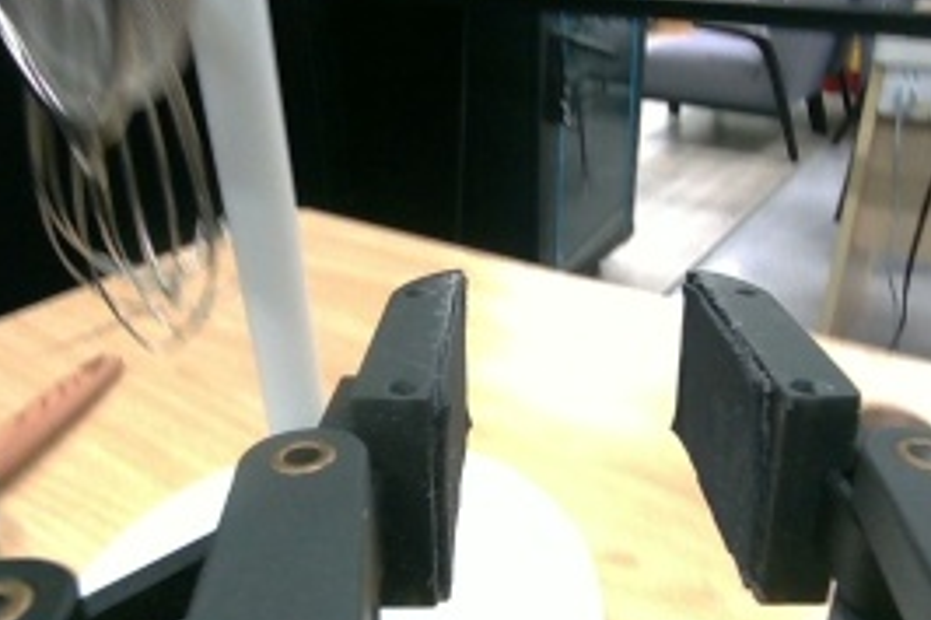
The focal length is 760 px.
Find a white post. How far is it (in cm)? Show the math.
Pixel: (229, 36)
Edges: (217, 163), (286, 153)
Apparent span = √((286 − 217)² + (163 − 153)²) = 70 px
Actual span ≈ 1.8 cm
Depth = focal length × actual span ÷ apparent span = 760 × 1.8 ÷ 70 = 19.5 cm
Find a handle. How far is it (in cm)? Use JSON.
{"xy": [19, 439], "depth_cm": 37.8}
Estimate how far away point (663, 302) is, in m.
0.554
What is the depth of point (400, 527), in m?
0.077
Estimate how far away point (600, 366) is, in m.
0.474
